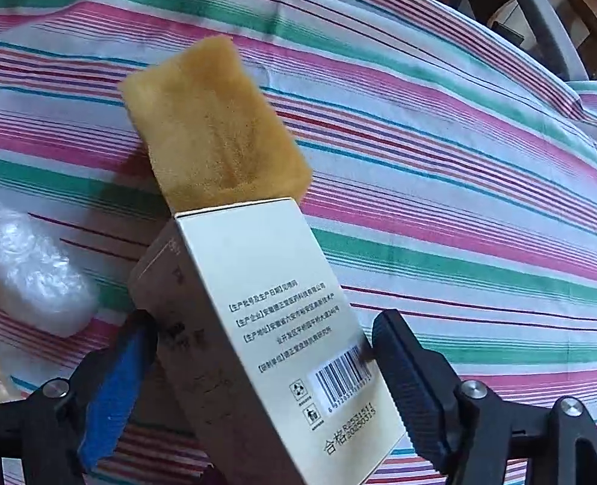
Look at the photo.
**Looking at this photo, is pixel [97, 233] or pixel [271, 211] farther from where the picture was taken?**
Pixel [97, 233] is the farther one.

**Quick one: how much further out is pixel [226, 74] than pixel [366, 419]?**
By about 30mm.

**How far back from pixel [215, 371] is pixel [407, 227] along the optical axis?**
Estimated 96mm.

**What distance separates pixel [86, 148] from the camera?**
Roughly 161mm from the viewpoint.

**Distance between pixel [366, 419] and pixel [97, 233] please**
Approximately 136mm.

